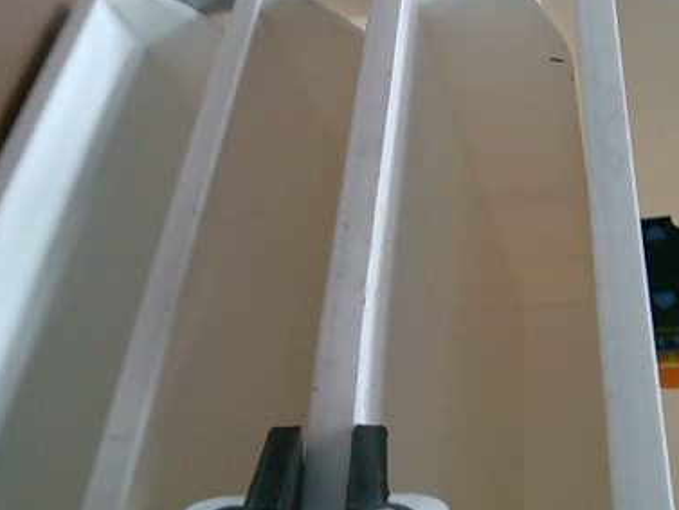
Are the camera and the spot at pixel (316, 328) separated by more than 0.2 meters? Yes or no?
Yes.
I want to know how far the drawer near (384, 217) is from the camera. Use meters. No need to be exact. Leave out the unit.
0.19
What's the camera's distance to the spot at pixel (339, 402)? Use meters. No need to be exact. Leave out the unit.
0.16
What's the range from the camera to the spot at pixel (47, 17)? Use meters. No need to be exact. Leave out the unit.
0.29
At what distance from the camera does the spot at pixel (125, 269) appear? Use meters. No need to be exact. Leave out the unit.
0.30
